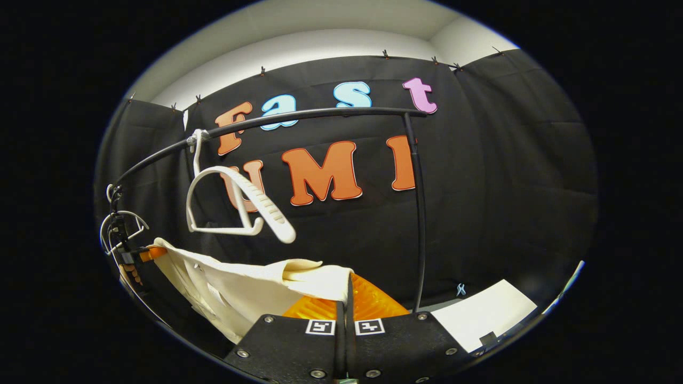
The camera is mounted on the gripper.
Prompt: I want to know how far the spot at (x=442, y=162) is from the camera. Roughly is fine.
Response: 854 mm

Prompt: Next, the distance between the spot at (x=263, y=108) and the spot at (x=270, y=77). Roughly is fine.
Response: 300 mm

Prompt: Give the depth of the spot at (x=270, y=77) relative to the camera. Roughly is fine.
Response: 781 mm

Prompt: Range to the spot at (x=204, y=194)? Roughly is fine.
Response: 896 mm

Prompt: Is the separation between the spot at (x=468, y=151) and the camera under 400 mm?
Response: no

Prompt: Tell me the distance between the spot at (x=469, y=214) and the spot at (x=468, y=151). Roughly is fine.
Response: 462 mm

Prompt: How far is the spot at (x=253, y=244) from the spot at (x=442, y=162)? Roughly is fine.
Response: 1307 mm

